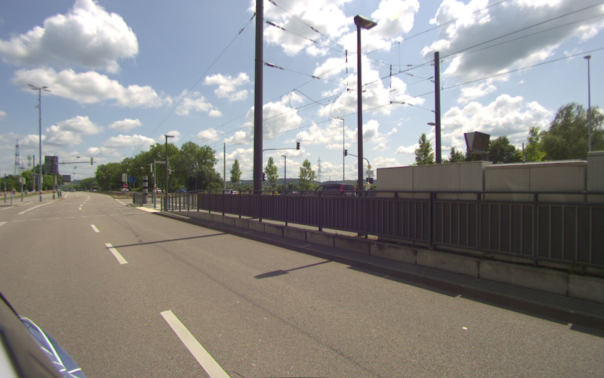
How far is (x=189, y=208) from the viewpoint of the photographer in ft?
49.6

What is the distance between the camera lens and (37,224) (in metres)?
14.5

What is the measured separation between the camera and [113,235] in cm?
1038

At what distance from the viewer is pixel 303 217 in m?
7.97

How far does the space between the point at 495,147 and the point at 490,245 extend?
202ft

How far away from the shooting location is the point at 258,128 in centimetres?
1069

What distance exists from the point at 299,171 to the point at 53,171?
37755 mm

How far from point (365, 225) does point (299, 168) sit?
5114 centimetres

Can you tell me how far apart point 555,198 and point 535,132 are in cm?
3304

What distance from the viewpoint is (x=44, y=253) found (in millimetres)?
7497

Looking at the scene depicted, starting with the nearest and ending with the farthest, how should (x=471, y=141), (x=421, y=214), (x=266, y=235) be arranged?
(x=421, y=214) → (x=266, y=235) → (x=471, y=141)

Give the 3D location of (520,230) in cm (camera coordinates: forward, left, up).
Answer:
(418, -297, -55)

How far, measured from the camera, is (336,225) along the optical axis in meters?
7.03

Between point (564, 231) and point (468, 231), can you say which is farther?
point (468, 231)

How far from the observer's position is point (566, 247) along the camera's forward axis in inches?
149

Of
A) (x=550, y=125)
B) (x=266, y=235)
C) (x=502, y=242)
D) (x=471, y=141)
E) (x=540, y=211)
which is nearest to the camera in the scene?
(x=540, y=211)

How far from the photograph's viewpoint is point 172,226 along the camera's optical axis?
1257 centimetres

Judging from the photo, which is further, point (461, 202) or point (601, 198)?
point (461, 202)

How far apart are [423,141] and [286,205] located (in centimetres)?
3539

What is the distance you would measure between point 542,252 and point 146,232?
35.7ft

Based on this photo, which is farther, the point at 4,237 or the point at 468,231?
the point at 4,237

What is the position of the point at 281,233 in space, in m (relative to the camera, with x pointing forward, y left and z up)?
(8.54, 0.44, -1.20)

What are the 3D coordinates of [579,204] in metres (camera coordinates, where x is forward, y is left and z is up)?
(3.71, -3.34, -0.19)
